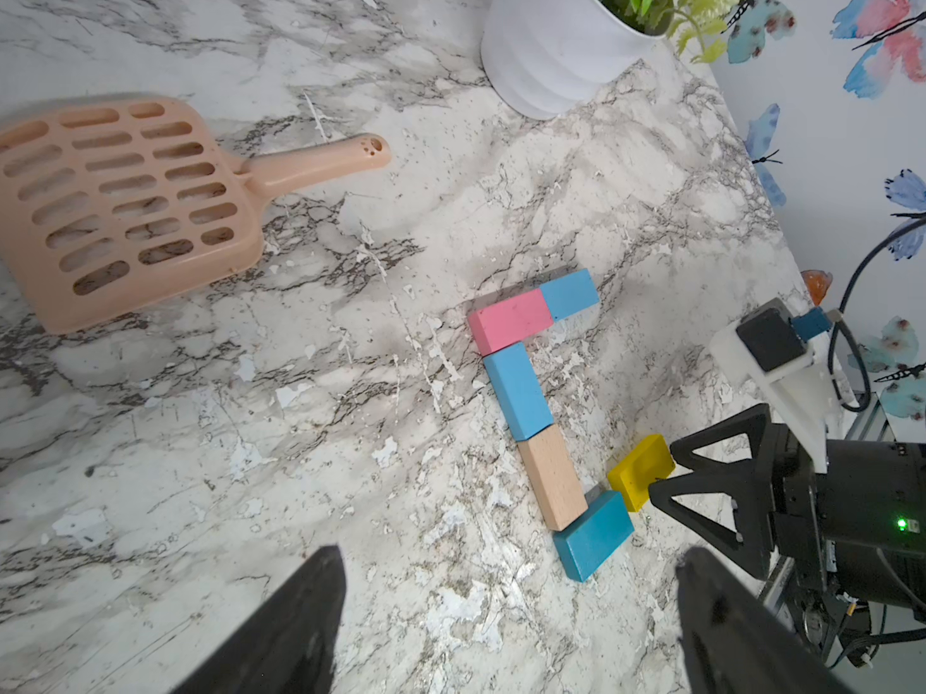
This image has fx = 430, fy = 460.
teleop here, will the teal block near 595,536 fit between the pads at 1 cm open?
No.
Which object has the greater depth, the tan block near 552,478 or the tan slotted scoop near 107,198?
That would be the tan block.
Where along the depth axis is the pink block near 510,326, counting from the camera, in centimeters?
Roughly 29.8 cm from the viewpoint.
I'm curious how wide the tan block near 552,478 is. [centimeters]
Close to 3.3 cm.
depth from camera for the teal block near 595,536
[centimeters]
That's 29.2 cm.
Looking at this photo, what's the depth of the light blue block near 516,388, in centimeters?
Depth: 28.8 cm.
